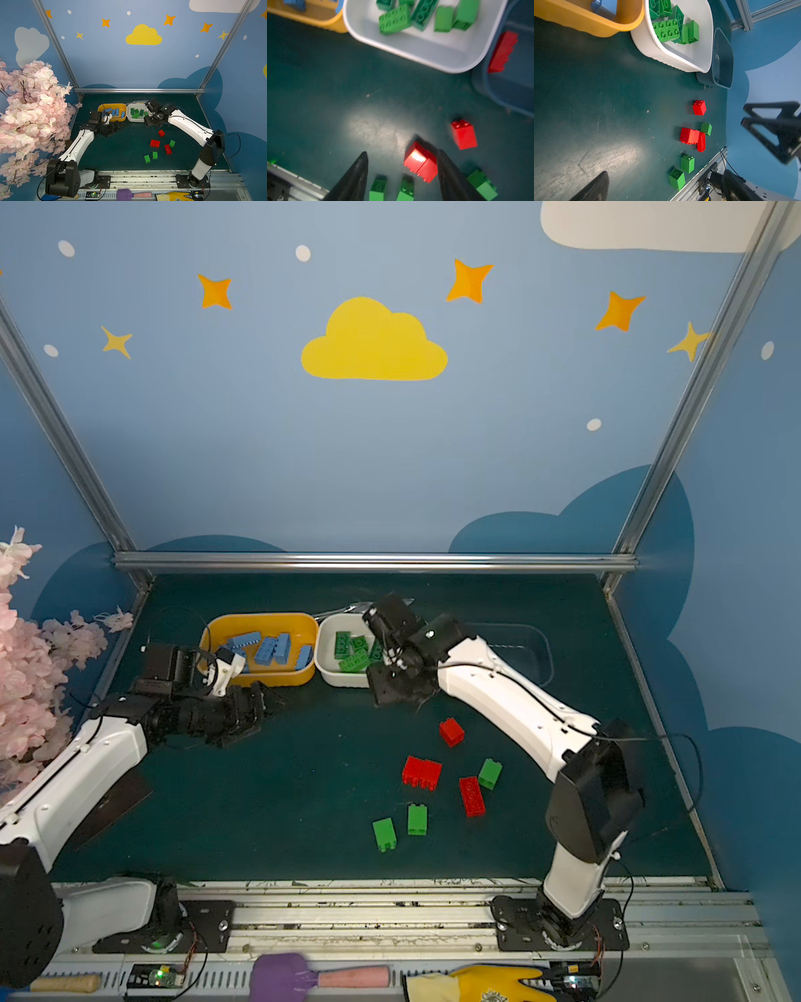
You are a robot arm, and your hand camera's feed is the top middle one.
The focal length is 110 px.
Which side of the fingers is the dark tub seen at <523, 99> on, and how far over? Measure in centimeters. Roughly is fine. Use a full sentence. Lining my fingers up with the dark tub seen at <523, 99> takes a sideways move of 25 centimeters right.
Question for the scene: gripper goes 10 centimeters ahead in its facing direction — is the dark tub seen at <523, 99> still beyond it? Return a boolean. true
